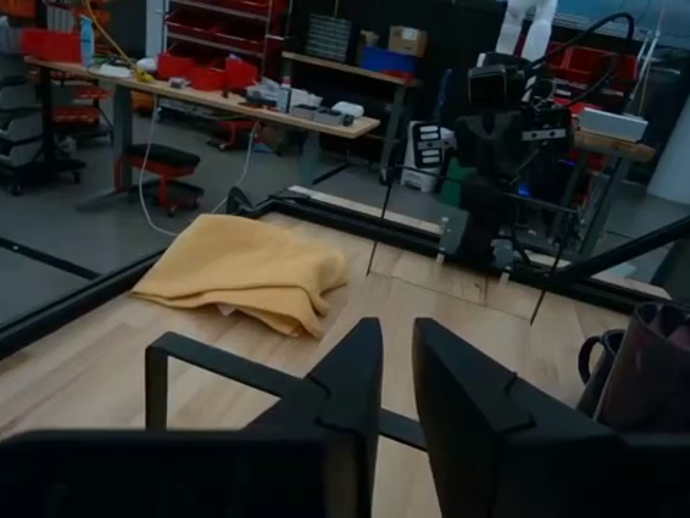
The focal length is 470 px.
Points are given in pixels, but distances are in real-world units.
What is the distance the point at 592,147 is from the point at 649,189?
344.5 cm

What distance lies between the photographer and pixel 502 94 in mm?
551

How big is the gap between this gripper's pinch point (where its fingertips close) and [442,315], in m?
0.503

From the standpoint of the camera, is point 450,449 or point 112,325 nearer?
point 450,449

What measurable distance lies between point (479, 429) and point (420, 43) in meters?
5.154

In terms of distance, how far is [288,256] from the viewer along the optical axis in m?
0.586

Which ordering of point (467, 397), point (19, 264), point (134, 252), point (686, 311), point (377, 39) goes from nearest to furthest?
point (467, 397), point (686, 311), point (19, 264), point (134, 252), point (377, 39)

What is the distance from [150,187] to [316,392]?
130.28 inches

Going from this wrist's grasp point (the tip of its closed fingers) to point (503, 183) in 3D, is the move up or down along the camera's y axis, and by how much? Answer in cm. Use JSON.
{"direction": "up", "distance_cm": 13.2}

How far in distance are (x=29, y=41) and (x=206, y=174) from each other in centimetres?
143.8

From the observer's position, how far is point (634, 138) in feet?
7.308

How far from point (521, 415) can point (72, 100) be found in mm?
3826

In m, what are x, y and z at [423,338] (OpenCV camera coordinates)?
(0.016, 0.016, 0.092)

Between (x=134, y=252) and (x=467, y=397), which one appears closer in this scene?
(x=467, y=397)

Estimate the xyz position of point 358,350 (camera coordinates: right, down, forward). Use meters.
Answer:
(0.003, 0.017, 0.086)

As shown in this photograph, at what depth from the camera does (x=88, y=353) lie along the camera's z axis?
0.405m

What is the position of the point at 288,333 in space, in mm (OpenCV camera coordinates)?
(-59, 77, 488)

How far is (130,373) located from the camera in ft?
1.289

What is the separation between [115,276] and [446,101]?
476.2 centimetres

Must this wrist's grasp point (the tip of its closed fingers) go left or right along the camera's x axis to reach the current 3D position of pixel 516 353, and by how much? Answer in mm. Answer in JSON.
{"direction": "right", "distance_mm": 192}

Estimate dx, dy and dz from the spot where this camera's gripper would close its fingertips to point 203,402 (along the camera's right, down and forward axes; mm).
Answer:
(-128, 96, 270)

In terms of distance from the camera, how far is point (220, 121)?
4.498 metres

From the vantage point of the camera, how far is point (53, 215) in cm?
266.1

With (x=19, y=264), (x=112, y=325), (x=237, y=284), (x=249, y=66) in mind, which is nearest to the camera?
(x=112, y=325)

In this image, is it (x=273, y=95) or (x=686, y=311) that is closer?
(x=686, y=311)

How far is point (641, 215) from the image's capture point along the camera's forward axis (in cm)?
463.1

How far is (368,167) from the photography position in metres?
5.133
